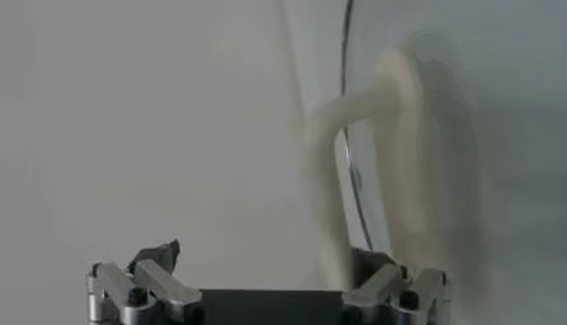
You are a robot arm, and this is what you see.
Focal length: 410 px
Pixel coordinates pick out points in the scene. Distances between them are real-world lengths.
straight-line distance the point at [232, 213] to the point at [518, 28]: 399 mm.
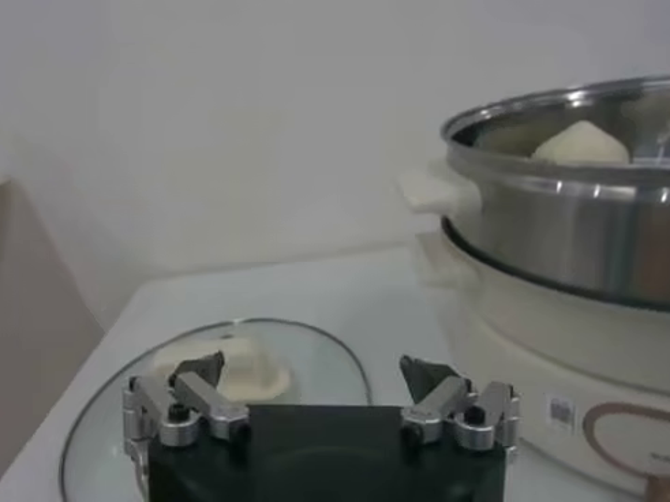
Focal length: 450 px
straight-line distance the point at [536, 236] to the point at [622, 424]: 123 mm.
